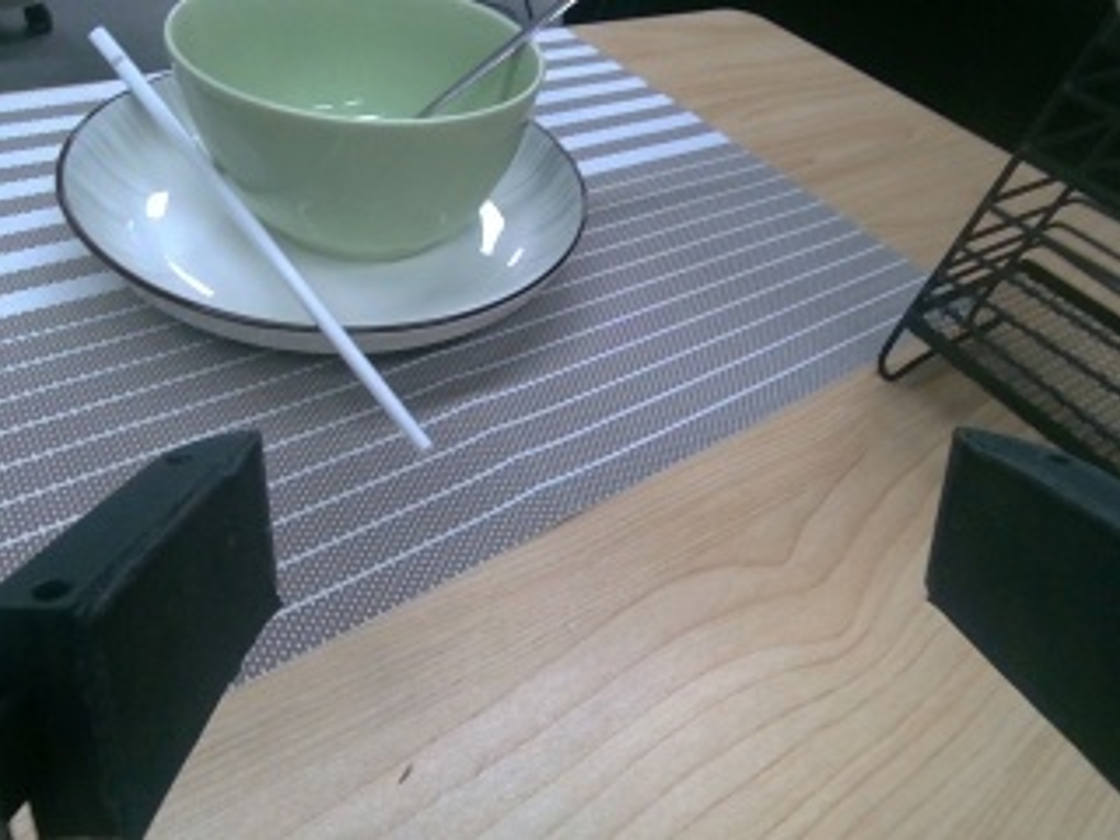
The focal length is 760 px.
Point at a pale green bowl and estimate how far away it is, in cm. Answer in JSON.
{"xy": [309, 75], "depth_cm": 29.1}
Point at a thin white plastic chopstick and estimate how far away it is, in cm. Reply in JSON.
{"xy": [253, 229], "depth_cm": 22.9}
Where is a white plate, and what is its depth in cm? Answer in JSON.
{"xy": [145, 215], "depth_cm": 26.7}
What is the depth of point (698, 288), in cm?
30.6
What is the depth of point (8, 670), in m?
0.060
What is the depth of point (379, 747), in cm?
17.1
